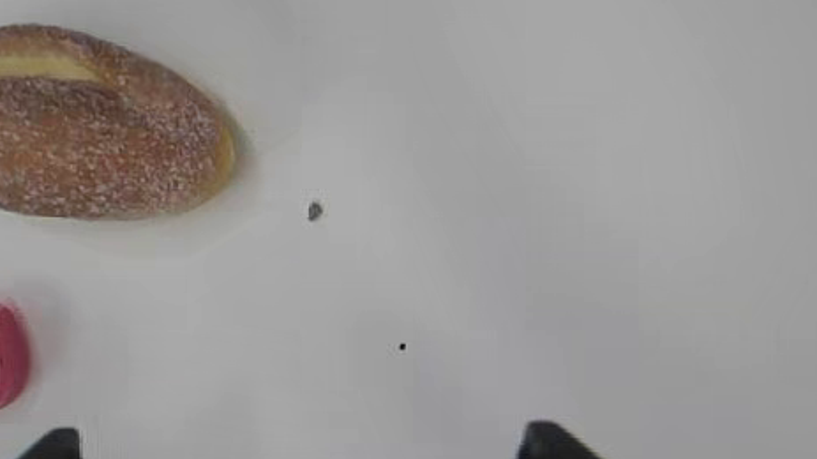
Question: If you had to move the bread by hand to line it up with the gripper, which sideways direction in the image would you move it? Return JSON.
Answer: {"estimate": "right"}

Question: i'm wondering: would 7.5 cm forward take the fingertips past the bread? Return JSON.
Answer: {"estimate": false}

